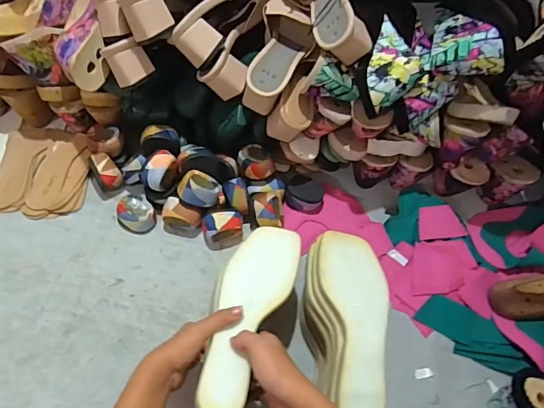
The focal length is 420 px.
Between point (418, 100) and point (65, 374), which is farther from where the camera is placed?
point (418, 100)

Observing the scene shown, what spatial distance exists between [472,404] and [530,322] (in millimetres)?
161

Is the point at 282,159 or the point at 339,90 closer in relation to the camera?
the point at 339,90

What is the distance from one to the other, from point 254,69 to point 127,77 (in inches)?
7.02

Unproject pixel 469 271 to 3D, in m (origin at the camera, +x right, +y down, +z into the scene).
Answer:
(0.293, 0.102, 0.658)

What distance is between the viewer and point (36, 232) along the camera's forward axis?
632 millimetres

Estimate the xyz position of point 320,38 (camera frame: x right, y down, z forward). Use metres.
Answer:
(0.062, -0.218, 0.567)

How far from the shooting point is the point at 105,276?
61.0 cm

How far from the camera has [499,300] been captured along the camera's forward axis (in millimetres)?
631

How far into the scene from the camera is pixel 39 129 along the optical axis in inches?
28.85

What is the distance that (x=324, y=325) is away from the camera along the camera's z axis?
0.518 m

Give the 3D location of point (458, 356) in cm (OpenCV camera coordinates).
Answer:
(25.8, 21.4, 61.1)

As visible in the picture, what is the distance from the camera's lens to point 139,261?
63.2 centimetres

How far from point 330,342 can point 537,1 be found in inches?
21.89

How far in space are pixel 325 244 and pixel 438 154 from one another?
0.274 metres

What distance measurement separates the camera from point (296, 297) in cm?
62.9

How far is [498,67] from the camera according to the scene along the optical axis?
53.1 cm

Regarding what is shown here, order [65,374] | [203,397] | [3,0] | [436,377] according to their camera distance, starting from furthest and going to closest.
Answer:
1. [3,0]
2. [436,377]
3. [65,374]
4. [203,397]

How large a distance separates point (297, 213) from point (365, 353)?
0.289 meters

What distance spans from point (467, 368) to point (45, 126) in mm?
785

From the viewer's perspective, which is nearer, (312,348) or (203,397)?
(203,397)

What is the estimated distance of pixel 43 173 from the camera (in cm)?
69.2

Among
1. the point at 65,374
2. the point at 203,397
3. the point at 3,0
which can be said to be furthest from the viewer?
the point at 3,0
